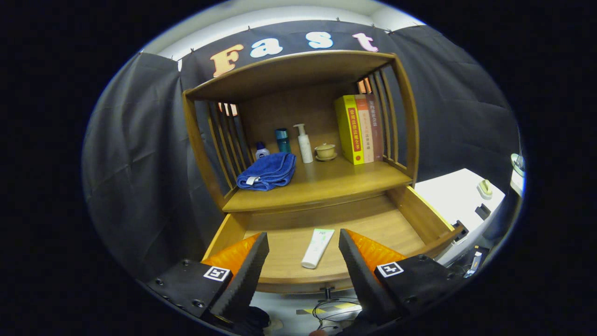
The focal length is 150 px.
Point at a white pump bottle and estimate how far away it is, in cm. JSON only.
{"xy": [303, 138], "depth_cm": 64.1}
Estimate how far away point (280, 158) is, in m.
0.522
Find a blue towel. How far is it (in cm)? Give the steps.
Position in the image: (272, 168)
Edges: (237, 182), (295, 164)
Apparent size = sqrt((295 - 237)**2 + (182 - 164)**2) = 61 px
Physical size ~ 20.7 cm
Depth = focal length * physical size / apparent size = 150 * 20.7 / 61 = 50.9 cm
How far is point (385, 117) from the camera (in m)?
0.427
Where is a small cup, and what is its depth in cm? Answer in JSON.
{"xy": [326, 150], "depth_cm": 62.5}
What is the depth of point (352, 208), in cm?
46.7
